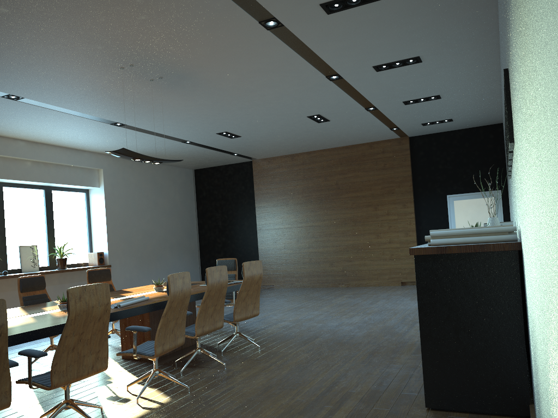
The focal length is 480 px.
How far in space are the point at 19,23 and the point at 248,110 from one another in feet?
14.1

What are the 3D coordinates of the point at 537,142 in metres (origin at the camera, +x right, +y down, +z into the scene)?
(0.63, -0.22, 1.18)

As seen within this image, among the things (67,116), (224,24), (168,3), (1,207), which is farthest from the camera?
(1,207)

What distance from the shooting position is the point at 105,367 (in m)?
3.96

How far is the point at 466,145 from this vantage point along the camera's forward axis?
11524 mm

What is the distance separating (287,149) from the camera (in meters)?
12.6

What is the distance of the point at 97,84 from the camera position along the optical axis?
6737mm

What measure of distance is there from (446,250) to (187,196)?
38.5ft

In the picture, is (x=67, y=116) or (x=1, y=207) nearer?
(x=67, y=116)

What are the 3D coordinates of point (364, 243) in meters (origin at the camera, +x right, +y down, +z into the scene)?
(2.21, 0.30, 12.51)

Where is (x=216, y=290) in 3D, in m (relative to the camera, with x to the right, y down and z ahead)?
(-0.69, 0.65, 5.29)

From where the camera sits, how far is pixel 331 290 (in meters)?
12.1

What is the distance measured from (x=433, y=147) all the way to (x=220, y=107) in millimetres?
5961

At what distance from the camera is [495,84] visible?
8.07m

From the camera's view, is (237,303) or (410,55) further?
(410,55)

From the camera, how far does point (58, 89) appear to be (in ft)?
22.5

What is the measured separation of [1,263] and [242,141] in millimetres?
5658

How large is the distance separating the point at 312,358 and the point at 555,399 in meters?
4.32

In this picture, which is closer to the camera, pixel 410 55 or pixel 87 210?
pixel 410 55

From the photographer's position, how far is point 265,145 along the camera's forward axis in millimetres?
11830

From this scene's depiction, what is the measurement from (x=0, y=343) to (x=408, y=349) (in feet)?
13.6

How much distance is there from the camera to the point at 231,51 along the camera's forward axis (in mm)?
5919

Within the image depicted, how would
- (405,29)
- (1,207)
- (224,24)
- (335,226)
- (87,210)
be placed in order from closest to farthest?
1. (224,24)
2. (405,29)
3. (1,207)
4. (87,210)
5. (335,226)
